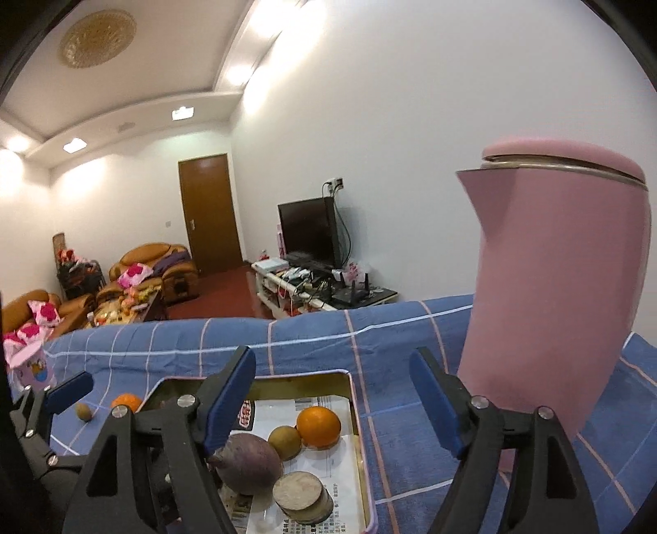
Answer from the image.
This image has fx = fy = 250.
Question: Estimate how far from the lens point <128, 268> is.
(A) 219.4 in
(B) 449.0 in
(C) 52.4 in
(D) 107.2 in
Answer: (D) 107.2 in

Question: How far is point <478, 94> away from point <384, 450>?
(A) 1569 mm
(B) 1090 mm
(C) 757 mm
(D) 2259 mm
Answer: (B) 1090 mm

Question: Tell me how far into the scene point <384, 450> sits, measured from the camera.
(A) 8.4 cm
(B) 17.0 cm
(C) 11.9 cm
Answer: (B) 17.0 cm

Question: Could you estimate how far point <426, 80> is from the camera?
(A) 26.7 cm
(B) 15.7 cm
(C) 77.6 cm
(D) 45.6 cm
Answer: (C) 77.6 cm

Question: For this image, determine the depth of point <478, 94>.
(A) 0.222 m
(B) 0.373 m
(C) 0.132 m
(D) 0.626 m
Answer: (D) 0.626 m

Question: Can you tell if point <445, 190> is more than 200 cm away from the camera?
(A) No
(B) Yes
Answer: (A) No

